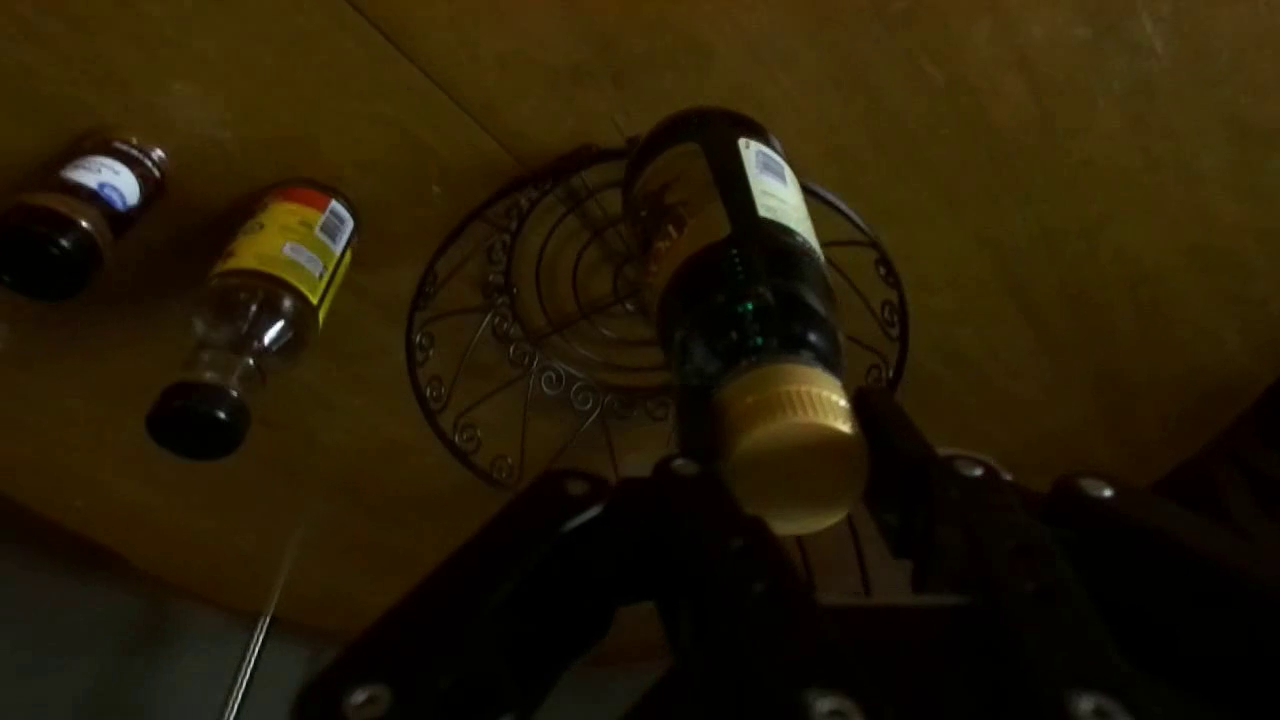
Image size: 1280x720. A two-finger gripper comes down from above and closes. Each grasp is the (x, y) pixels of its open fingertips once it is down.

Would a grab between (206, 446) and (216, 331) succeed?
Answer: Yes

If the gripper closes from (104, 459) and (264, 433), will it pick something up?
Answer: No

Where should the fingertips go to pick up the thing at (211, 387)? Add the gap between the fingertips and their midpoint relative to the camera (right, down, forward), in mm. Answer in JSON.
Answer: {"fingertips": [[151, 356], [285, 407]], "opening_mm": 62, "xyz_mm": [-207, 10, 358]}

